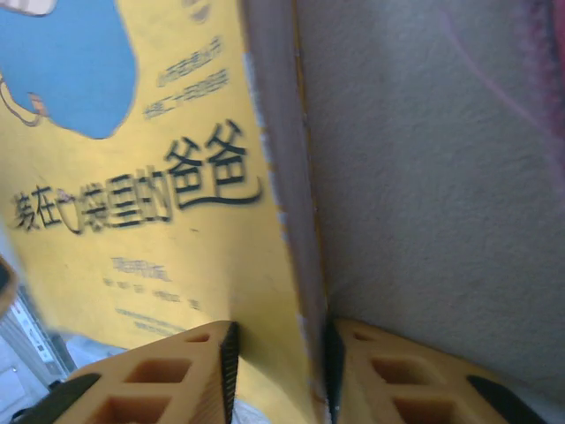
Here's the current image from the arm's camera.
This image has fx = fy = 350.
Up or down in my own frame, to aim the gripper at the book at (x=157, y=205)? You'd move up.
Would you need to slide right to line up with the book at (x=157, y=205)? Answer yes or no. No
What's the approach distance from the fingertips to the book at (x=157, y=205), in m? Estimated 0.018 m.
